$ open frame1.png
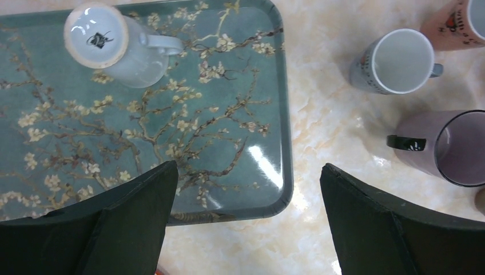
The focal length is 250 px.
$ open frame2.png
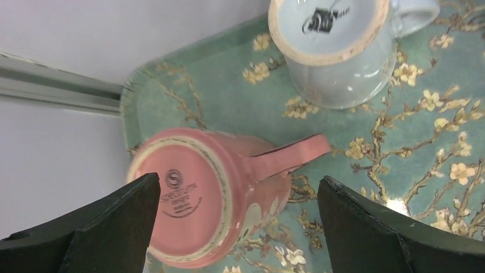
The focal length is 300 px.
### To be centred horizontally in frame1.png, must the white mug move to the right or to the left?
right

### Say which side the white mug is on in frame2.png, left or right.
right

